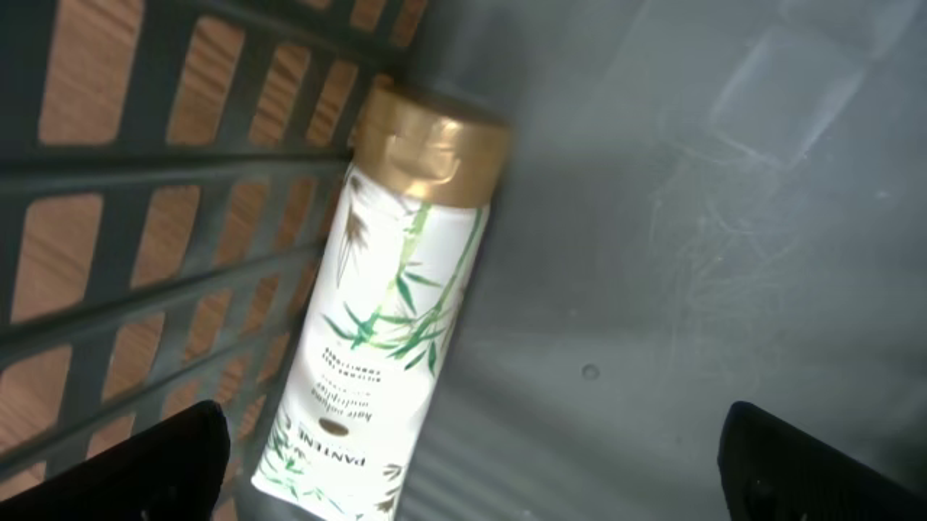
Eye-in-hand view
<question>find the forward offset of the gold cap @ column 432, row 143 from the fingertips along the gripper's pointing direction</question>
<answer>2.7 in</answer>
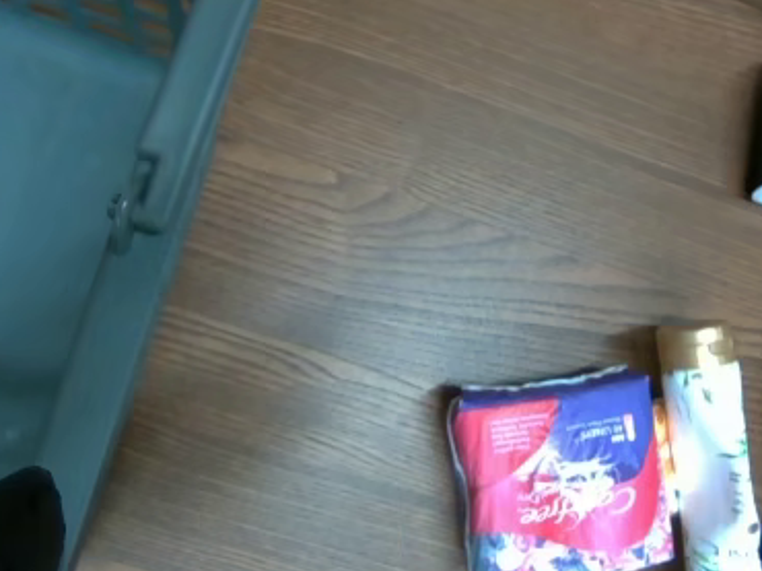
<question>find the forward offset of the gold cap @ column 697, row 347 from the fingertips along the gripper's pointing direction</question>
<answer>11.9 in</answer>
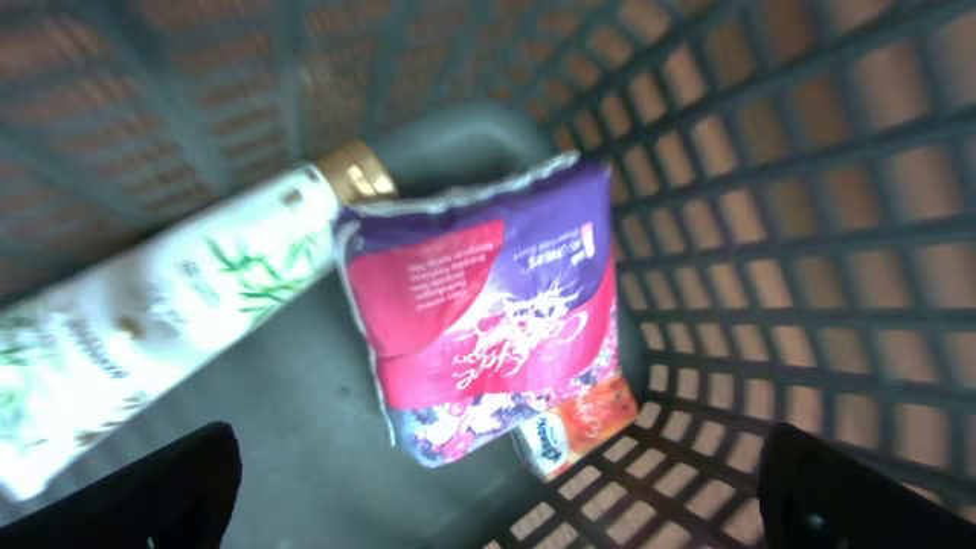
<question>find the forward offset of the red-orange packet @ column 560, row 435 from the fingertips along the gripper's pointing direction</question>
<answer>5.7 in</answer>
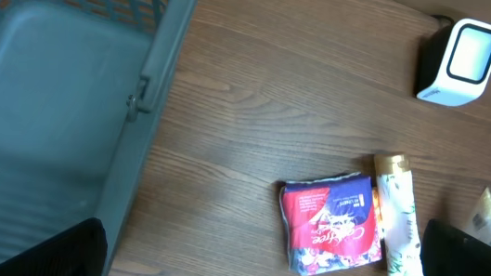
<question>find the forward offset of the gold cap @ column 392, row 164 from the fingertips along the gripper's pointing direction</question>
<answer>11.9 in</answer>
